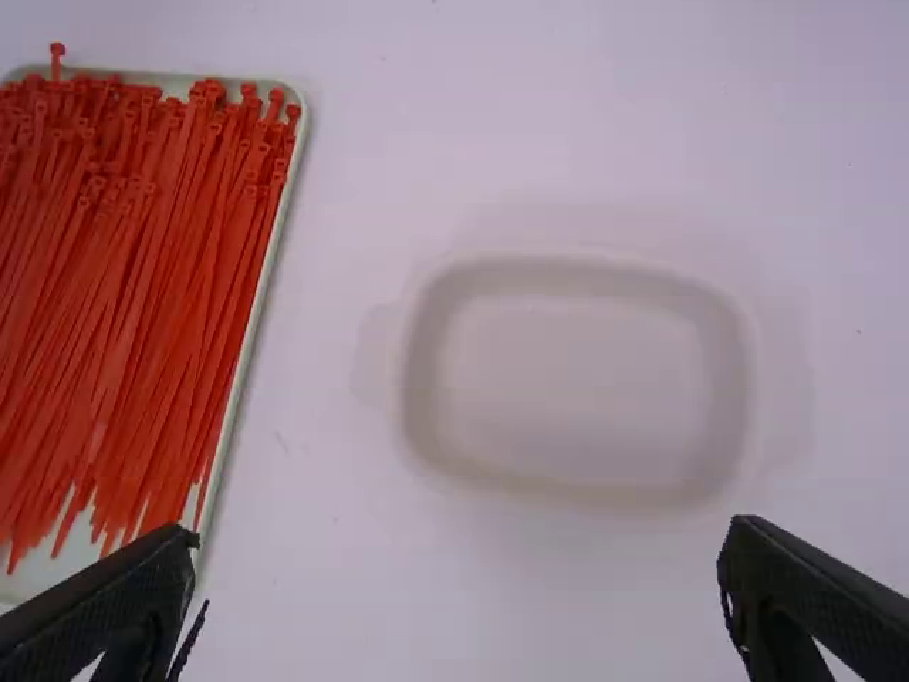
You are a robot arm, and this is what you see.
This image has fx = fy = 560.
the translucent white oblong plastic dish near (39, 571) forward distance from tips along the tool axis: 18cm
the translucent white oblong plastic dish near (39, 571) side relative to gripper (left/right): left
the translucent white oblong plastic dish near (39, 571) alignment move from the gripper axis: 27cm to the left and 21cm down
